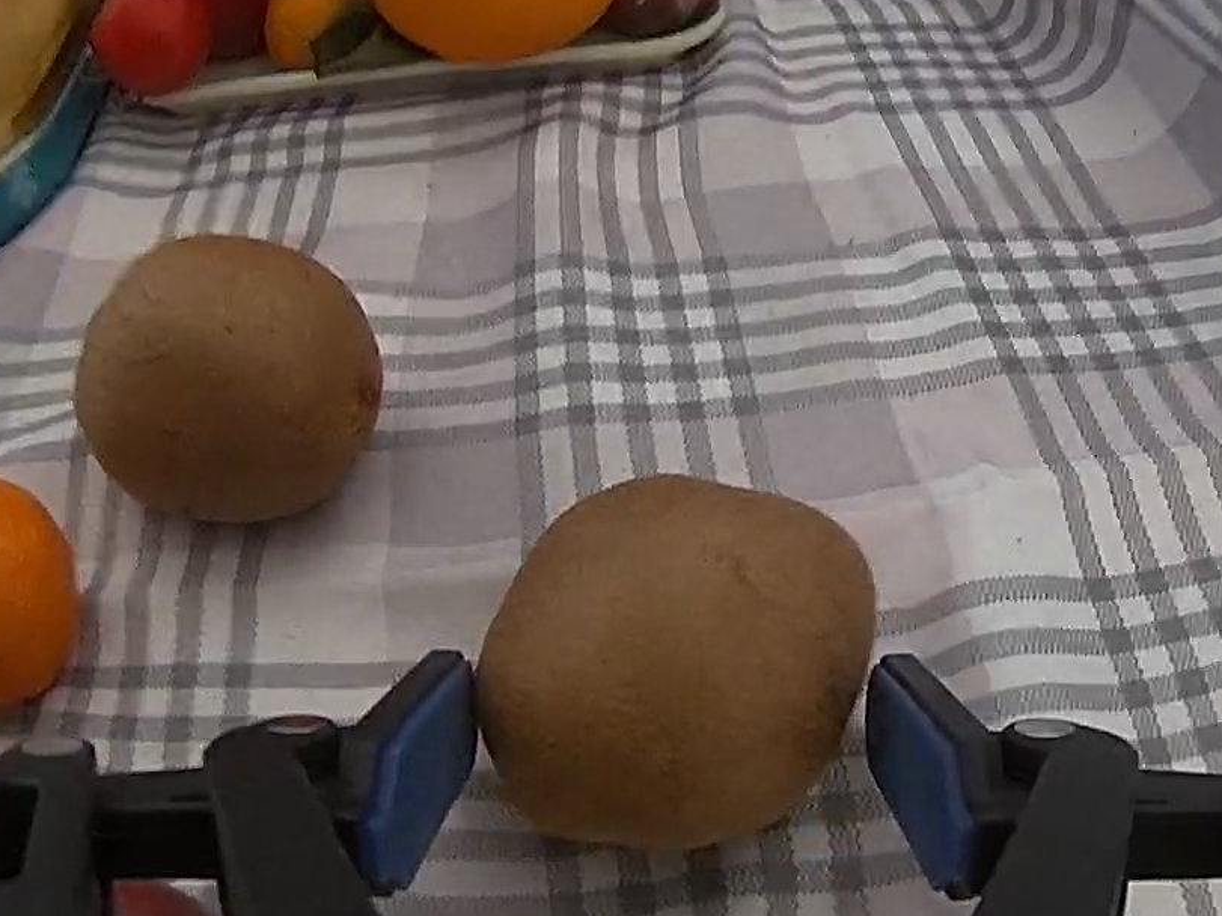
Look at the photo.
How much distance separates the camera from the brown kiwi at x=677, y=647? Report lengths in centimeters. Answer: 12
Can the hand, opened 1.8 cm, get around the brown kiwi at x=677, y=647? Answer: no
